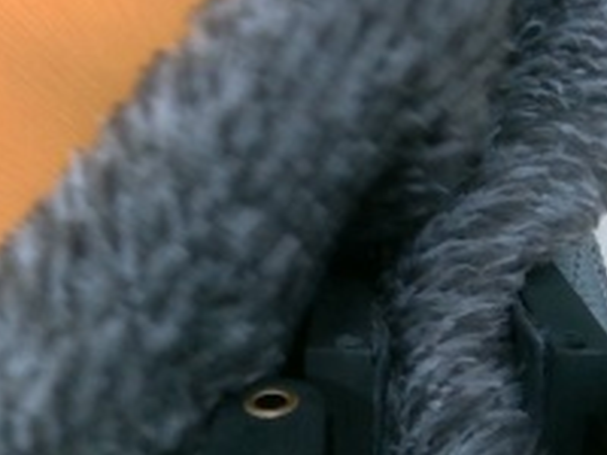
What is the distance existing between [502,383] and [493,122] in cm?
3.6

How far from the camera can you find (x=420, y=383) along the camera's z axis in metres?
0.081

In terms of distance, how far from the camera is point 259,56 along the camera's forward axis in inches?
2.79

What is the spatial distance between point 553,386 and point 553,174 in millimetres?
31

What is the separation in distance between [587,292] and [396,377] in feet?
0.113

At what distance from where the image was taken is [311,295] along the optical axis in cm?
8.6

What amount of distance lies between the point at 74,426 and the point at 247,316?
2.3 centimetres

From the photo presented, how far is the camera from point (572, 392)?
2.80 inches

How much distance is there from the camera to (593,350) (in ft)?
0.231

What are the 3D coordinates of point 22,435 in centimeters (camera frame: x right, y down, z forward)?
(-3.1, 2.4, 7.7)

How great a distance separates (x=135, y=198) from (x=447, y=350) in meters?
0.042

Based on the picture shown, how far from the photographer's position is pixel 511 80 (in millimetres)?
91

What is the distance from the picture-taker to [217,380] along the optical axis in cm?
7.7

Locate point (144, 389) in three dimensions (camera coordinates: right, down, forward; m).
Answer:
(-0.018, 0.018, 0.075)

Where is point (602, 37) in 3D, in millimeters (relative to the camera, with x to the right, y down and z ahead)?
(42, -27, 89)

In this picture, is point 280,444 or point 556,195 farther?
point 556,195

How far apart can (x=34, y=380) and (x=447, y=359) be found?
0.048 meters

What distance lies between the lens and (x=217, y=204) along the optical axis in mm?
73

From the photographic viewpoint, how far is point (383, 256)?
0.094 meters
